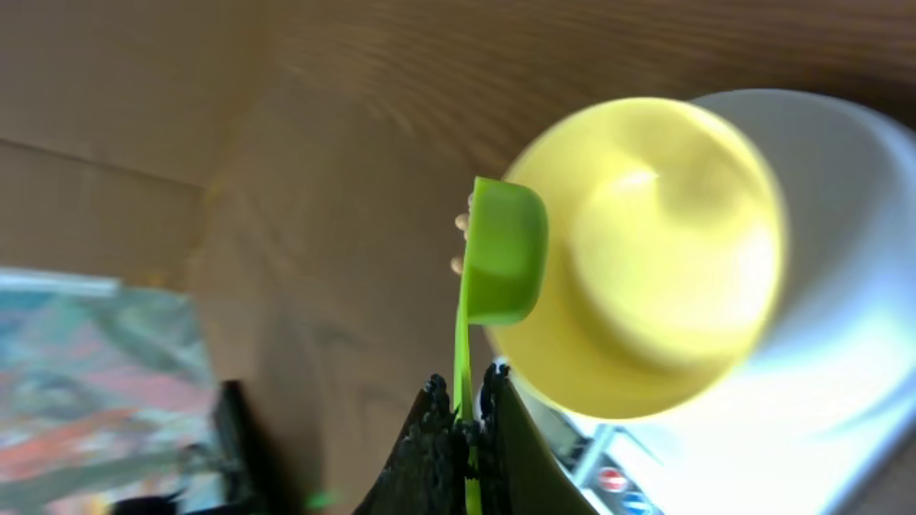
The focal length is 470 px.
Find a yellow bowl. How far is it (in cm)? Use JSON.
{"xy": [650, 178], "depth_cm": 19.9}
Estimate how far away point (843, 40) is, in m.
0.20
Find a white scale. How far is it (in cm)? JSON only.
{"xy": [770, 449], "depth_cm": 17.2}
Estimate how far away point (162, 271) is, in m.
0.85
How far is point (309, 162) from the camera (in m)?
0.56
